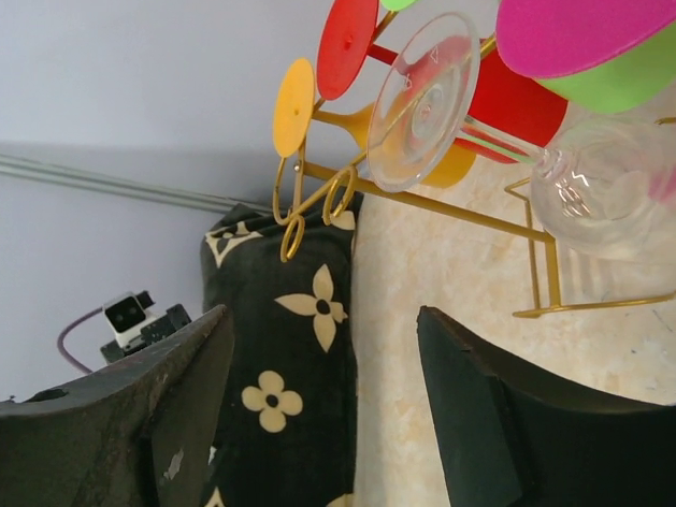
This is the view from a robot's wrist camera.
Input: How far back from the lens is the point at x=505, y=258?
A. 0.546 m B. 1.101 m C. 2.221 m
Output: A
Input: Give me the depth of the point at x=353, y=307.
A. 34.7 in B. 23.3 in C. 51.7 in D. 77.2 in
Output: A
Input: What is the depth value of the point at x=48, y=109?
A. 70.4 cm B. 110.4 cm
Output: A
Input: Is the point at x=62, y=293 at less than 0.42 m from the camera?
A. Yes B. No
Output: B
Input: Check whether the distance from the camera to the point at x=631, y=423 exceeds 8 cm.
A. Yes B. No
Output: B
